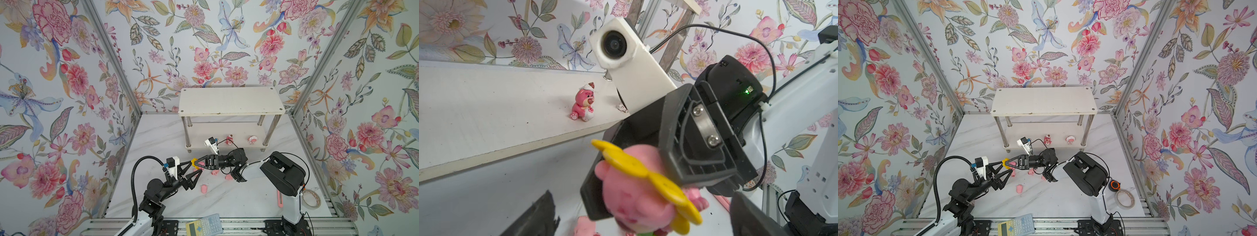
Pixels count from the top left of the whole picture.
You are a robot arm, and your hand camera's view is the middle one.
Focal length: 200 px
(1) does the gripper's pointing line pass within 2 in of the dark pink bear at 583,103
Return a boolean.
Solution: False
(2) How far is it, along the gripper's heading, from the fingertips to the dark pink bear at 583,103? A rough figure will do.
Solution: About 26 cm
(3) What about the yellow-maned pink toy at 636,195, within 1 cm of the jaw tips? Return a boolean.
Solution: False
